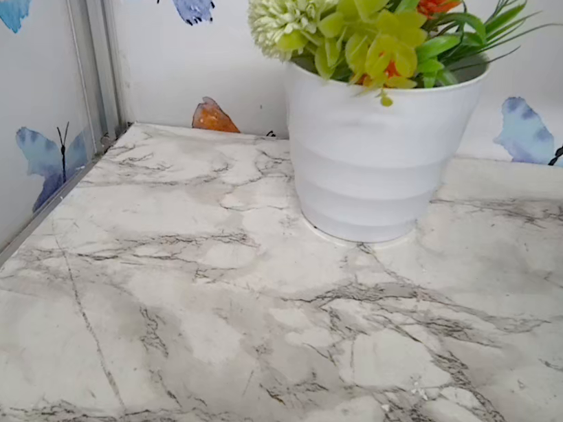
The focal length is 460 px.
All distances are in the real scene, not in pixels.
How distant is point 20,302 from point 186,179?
176mm

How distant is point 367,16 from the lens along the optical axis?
256 millimetres

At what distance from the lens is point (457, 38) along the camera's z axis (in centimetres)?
27.9

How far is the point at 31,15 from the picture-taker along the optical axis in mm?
403

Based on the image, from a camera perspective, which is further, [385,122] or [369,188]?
[369,188]

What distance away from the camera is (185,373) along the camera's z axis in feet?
0.81

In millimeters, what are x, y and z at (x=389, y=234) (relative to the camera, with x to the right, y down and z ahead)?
(74, 17, 345)

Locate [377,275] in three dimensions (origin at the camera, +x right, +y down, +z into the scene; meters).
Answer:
(0.062, 0.042, 0.324)

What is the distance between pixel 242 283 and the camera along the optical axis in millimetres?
307

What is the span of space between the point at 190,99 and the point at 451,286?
33.2cm

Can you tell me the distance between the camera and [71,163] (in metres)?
0.48

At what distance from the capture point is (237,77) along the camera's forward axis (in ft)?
1.63

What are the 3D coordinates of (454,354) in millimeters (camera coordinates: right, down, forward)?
(95, 77, 277)

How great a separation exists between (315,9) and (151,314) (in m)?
0.20

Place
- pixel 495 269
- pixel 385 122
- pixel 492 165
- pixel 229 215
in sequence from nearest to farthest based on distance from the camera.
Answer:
pixel 385 122 < pixel 495 269 < pixel 229 215 < pixel 492 165

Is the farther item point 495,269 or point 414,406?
point 495,269

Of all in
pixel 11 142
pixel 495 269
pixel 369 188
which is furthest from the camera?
pixel 11 142

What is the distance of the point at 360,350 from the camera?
10.75 inches

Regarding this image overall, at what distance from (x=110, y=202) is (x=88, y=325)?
131 mm

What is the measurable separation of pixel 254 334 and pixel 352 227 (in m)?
0.11

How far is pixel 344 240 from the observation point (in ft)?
1.15

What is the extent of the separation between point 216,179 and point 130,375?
203 mm

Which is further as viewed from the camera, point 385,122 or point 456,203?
point 456,203
